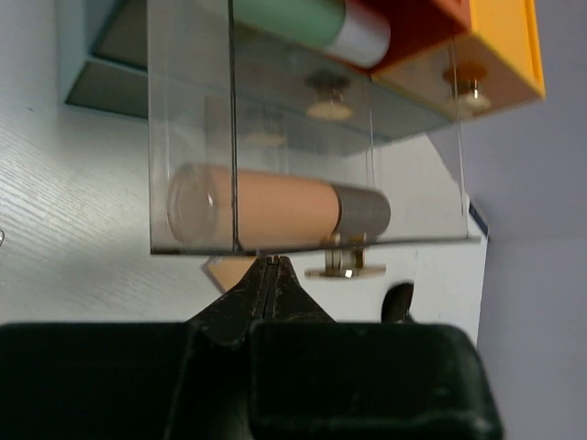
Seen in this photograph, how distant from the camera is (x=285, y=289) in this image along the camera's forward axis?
0.340 feet

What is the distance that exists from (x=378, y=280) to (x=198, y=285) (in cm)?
28.5

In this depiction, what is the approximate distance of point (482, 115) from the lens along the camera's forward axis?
1.137ft

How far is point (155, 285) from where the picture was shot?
0.992ft

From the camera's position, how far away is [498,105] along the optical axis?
0.325 m

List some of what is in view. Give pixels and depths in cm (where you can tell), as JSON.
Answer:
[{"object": "beige bottle", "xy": [266, 207], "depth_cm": 13.8}, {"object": "pulled-out clear drawer", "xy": [188, 137]}]

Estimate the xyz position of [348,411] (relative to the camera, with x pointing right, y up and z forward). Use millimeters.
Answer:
(5, -15, 29)

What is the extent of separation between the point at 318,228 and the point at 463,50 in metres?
0.165

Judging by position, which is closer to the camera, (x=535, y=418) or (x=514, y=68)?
(x=514, y=68)

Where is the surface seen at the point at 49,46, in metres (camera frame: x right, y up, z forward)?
(-0.179, 0.134, 0.269)

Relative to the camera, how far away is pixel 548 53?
0.489 meters

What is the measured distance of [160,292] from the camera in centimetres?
30.4

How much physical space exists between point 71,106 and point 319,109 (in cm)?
19.3

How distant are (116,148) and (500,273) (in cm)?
84.9

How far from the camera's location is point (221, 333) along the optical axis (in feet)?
0.234

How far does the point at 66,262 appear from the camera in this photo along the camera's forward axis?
261mm

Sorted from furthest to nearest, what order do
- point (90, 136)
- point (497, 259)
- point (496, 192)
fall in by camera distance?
point (497, 259) > point (496, 192) > point (90, 136)

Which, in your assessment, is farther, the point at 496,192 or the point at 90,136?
the point at 496,192
